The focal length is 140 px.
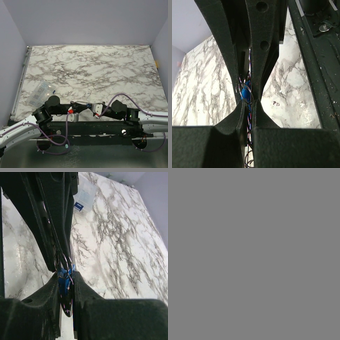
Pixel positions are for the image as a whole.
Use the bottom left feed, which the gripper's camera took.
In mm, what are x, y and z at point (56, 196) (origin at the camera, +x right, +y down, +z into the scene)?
(-19, -42, 94)

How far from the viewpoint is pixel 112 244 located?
48.3cm

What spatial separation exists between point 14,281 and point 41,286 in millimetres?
57

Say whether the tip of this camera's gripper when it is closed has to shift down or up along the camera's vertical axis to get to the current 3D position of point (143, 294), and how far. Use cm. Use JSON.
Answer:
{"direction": "down", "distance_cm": 10.7}

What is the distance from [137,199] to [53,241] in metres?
0.765

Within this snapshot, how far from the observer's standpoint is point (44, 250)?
11.3cm

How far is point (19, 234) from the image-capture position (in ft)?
1.033

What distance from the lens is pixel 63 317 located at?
29.3 cm

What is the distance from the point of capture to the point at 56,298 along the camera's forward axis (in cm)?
8.7

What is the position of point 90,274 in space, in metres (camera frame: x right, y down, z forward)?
(0.018, 0.050, 0.380)

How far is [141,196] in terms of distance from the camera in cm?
80.9

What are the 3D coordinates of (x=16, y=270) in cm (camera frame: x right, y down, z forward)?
(-14.3, 3.1, 27.9)

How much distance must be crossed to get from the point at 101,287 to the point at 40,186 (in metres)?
0.331

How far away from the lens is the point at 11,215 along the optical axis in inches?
12.72

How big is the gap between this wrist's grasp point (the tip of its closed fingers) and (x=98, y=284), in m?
0.246

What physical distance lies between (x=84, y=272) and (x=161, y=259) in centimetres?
42.5

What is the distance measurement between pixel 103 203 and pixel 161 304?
577mm

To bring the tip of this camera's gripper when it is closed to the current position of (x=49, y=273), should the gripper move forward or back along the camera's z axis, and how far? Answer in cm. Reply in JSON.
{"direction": "forward", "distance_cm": 16.8}

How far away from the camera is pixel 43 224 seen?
0.105 meters

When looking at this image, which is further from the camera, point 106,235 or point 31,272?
point 106,235

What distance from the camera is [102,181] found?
636 millimetres

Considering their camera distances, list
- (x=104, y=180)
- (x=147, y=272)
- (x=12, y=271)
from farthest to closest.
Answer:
(x=104, y=180), (x=147, y=272), (x=12, y=271)

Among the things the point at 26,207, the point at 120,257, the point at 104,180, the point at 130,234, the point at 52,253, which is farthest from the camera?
the point at 104,180

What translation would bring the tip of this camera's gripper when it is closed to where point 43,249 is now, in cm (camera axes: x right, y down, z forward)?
(-1.7, -2.6, -3.6)

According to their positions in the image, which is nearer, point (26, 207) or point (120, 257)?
point (26, 207)

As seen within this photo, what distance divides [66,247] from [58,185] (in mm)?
47
